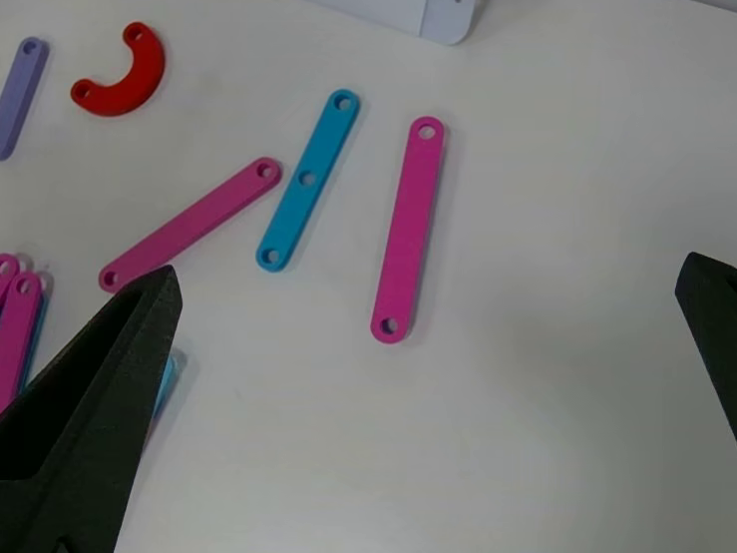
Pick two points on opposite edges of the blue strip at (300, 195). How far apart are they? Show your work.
Real size ≈ 12.0 cm
Endpoints: (266, 270), (350, 91)
Size in pixels = √((350 - 266)² + (270 - 91)²) = 198 px
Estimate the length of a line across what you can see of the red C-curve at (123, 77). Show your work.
Real size ≈ 6.4 cm
Endpoints: (92, 112), (158, 39)
Size in pixels = √((158 - 92)² + (112 - 39)²) = 98 px
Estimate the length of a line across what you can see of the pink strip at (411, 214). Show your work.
Real size ≈ 13.4 cm
Endpoints: (387, 343), (431, 116)
Size in pixels = √((431 - 387)² + (343 - 116)²) = 231 px
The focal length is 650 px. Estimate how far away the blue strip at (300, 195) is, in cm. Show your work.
Depth = focal length × real size / size in pixels = 650 × 12.0 / 198 = 39.4 cm
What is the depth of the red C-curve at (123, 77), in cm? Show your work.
Depth = focal length × real size / size in pixels = 650 × 6.4 / 98 = 42.4 cm
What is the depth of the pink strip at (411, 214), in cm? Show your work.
Depth = focal length × real size / size in pixels = 650 × 13.4 / 231 = 37.7 cm
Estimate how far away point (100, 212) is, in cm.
41.0
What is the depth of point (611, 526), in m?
0.324
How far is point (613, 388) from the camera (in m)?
0.338
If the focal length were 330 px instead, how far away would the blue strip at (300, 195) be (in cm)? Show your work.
Depth = focal length × real size / size in pixels = 330 × 12.0 / 198 = 20.0 cm
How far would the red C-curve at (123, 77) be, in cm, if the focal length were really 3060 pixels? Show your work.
Depth = focal length × real size / size in pixels = 3060 × 6.4 / 98 = 199.8 cm
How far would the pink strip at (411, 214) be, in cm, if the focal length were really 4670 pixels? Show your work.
Depth = focal length × real size / size in pixels = 4670 × 13.4 / 231 = 270.9 cm
